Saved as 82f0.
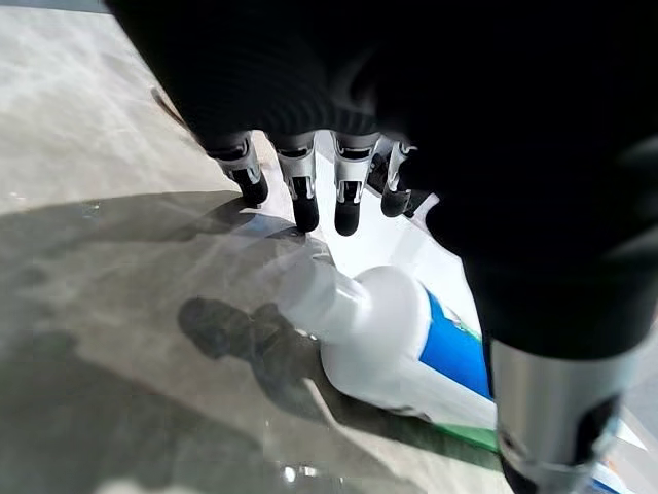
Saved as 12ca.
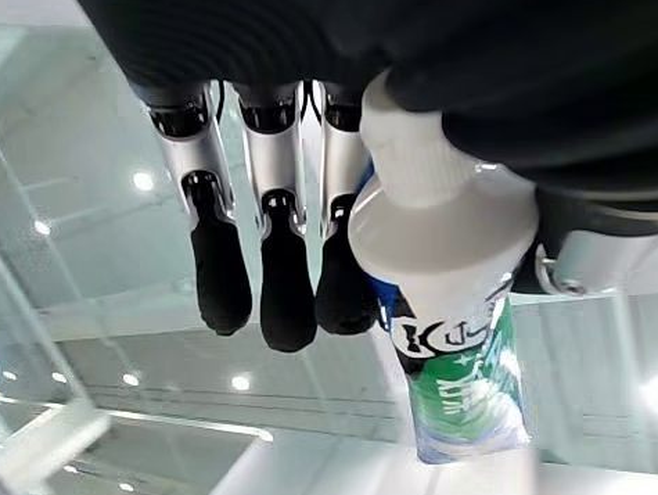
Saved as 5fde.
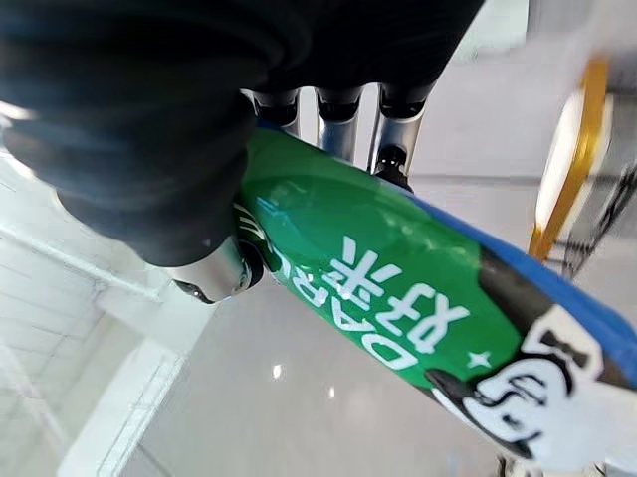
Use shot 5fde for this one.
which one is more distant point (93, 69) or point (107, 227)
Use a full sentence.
Of point (93, 69) and point (107, 227), the more remote from the camera is point (107, 227).
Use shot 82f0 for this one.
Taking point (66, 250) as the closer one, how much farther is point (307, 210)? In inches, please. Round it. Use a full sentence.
Measured from the camera, point (307, 210) sits behind point (66, 250) by 3 in.
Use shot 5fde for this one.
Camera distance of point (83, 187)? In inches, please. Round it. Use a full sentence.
The estimated depth of point (83, 187) from the camera is 2 in.
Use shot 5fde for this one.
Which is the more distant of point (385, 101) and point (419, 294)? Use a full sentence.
As for point (385, 101) and point (419, 294), the farther away is point (385, 101).
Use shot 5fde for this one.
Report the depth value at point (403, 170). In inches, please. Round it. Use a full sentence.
Point (403, 170) lies at roughly 5 in from the camera.
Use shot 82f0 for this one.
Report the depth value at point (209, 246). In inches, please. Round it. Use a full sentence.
Point (209, 246) appears at a camera distance of 5 in.
